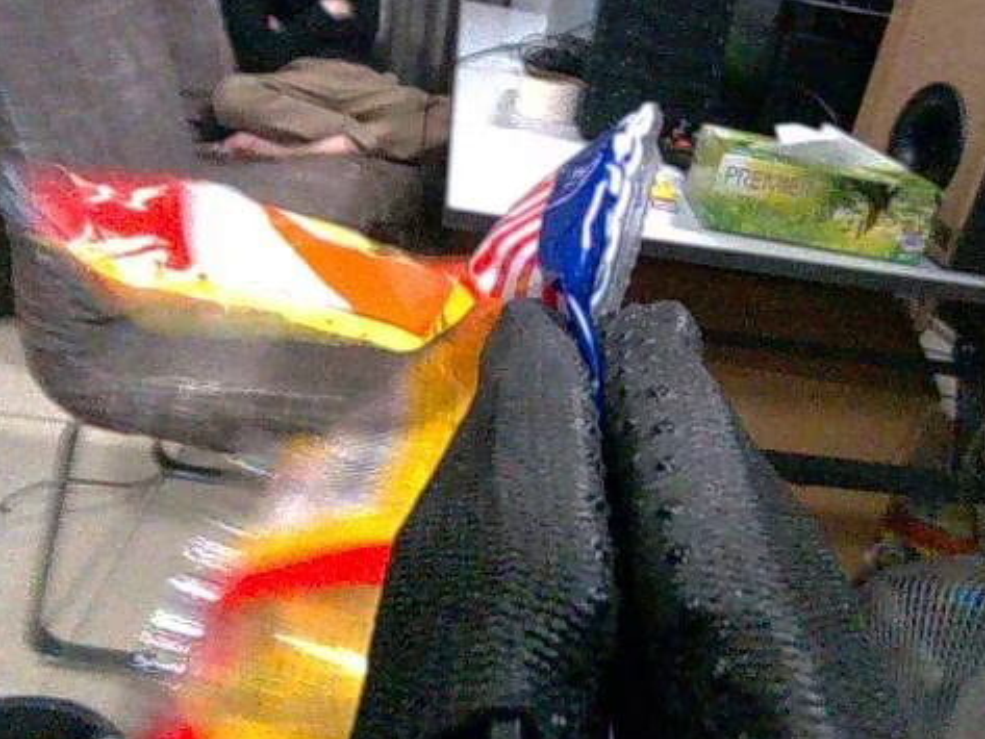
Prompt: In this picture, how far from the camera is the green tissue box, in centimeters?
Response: 70.2 centimetres from the camera.

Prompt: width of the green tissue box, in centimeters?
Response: About 9.6 centimetres, judging by the image.

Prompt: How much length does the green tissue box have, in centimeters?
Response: I'd guess 20.5 centimetres.

